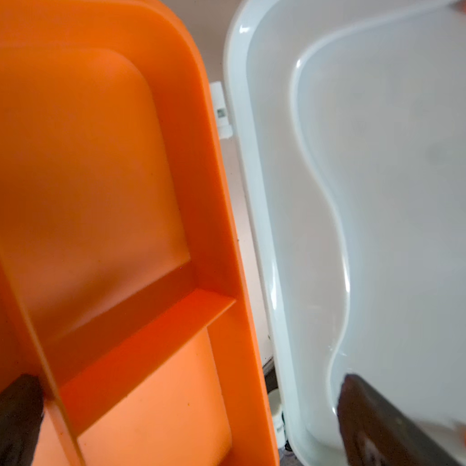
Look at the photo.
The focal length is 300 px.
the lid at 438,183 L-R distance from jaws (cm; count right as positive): 10
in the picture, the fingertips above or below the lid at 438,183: below
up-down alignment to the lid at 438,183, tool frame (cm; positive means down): -5
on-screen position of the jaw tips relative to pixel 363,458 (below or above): above
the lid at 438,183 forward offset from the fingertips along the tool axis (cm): 5
